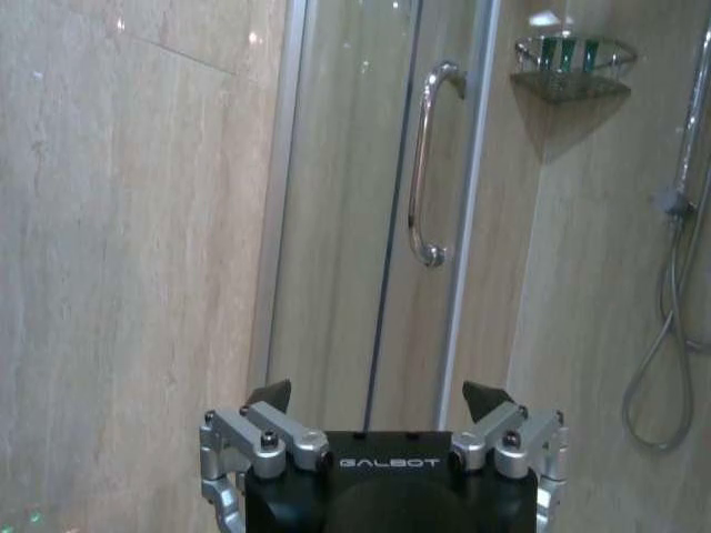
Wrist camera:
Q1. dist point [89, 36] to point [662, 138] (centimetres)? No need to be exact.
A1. 117 centimetres.

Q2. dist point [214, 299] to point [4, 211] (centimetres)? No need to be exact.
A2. 30 centimetres.

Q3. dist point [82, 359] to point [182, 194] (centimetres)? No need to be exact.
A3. 26 centimetres.

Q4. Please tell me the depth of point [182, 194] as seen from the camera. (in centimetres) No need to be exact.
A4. 62 centimetres.

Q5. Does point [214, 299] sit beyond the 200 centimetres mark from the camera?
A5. No.

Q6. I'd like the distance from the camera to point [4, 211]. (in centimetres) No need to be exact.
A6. 51 centimetres.

